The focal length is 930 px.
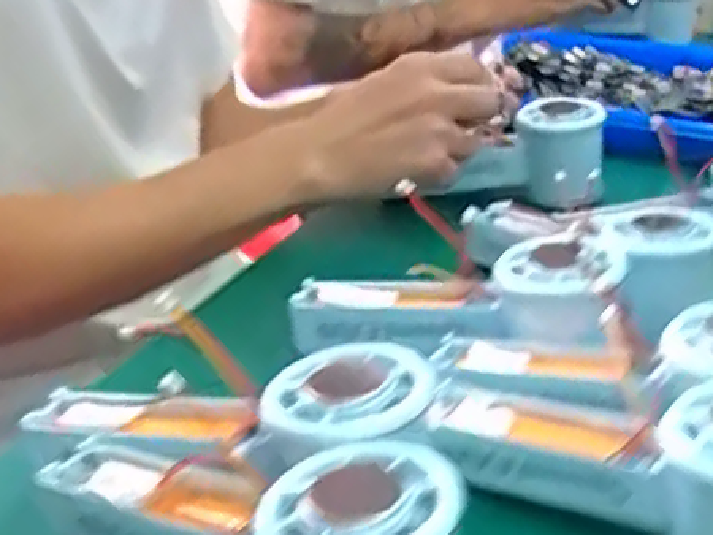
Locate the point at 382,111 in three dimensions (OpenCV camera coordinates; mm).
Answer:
(18, -90, 556)

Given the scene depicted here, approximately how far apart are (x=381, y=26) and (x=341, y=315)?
642 mm

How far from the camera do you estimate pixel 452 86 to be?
0.567 meters

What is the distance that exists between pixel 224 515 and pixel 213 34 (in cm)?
56.0

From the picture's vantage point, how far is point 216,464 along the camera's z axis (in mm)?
316

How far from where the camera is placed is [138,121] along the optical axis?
672mm

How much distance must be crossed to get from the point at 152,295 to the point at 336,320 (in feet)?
0.443

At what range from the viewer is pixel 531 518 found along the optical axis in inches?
13.17

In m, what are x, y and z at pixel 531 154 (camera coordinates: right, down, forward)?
(0.115, -0.073, 0.599)

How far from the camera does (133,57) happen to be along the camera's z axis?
651mm

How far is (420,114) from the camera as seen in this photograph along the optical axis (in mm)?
540

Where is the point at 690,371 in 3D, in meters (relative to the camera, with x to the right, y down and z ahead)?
(0.122, 0.038, 0.325)

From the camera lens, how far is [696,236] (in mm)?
419

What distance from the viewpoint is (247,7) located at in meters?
1.012

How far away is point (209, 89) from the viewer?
0.788m
